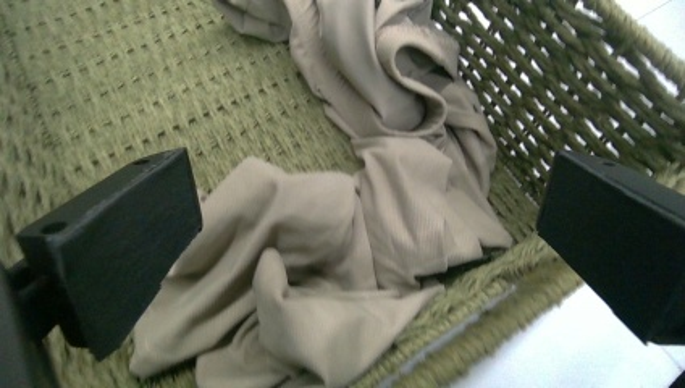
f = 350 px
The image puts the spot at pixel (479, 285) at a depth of 12.0 cm.
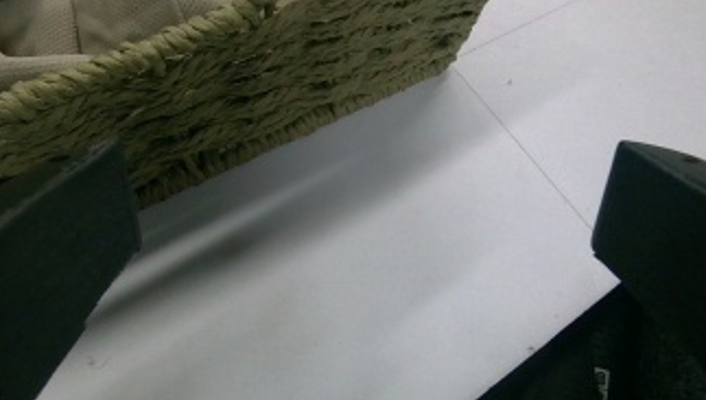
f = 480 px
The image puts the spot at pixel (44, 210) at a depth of 6.4 cm.
